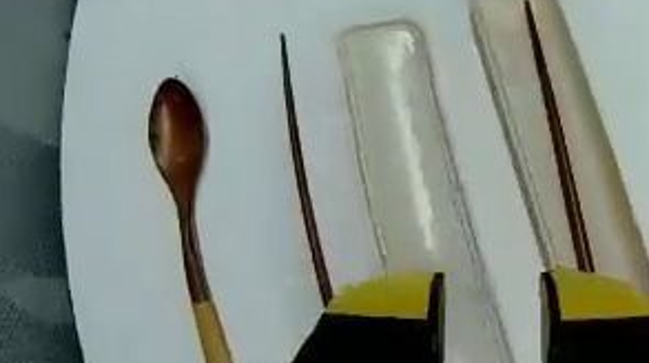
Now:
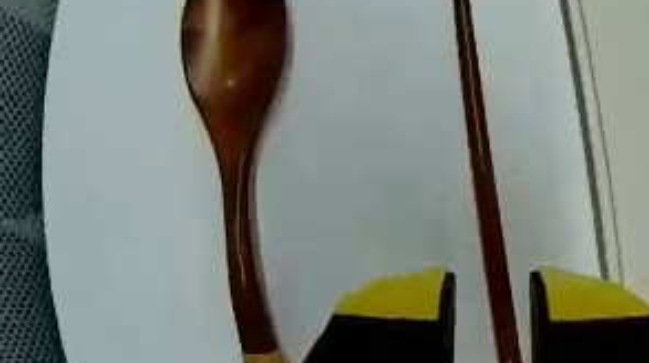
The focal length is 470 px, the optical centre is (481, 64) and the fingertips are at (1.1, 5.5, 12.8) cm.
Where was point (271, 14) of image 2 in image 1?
[196, 122]
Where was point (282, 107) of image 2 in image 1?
[205, 174]
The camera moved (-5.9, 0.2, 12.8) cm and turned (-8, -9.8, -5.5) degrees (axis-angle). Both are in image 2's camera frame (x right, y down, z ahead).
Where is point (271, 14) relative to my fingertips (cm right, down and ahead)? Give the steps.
Match in image 1: (196, 122)
Lens distortion: too large to triangulate
Estimated depth ~ 13.4 cm
Right of the camera ~ -6.5 cm
Down from the camera ~ -1.6 cm
Offset = (right, down, depth) - fingertips = (-6.5, -1.6, 13.4) - (1.1, 5.5, 12.8) = (-7.6, -7.1, 0.6) cm
If I closed now, would that point be between the fingertips? no
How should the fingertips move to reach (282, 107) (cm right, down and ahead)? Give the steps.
Match in image 1: (205, 174)
Lens distortion: too large to triangulate
Estimated depth ~ 13.8 cm
Right of the camera ~ -6.3 cm
Down from the camera ~ 1.3 cm
Offset = (right, down, depth) - fingertips = (-6.3, 1.3, 13.8) - (1.1, 5.5, 12.8) = (-7.4, -4.2, 1.0) cm
If I closed now, would that point be between the fingertips? no
